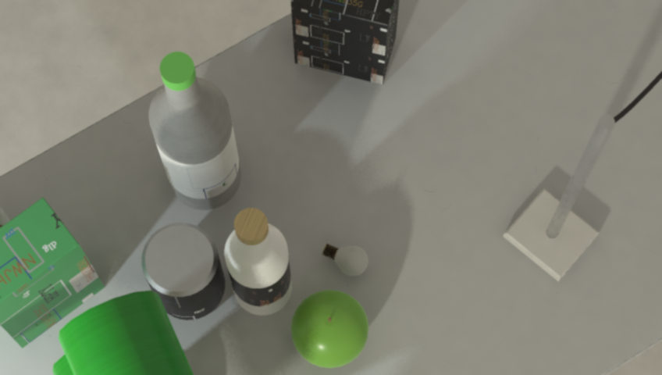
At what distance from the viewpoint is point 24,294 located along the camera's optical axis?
1423mm

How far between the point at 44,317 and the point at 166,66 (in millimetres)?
339

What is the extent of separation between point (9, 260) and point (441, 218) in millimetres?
453

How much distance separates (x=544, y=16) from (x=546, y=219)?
0.235m

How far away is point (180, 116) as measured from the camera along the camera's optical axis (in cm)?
138.2

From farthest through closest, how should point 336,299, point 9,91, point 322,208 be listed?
point 9,91
point 322,208
point 336,299

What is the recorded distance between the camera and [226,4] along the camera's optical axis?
242.6cm

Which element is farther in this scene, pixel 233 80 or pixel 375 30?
pixel 233 80

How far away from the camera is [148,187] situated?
63.12 inches

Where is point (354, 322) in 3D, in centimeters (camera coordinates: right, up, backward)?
(2.3, -13.2, -149.3)

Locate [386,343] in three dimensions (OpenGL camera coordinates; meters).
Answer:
(0.057, -0.159, -1.552)

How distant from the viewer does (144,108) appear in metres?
1.630

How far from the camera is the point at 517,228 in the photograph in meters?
1.573

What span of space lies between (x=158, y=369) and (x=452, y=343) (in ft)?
1.352

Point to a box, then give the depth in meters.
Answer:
(345, 36), 1.539 meters

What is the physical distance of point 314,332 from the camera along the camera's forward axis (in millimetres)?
1486

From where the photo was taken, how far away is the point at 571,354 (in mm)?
1548

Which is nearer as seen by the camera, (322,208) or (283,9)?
(322,208)
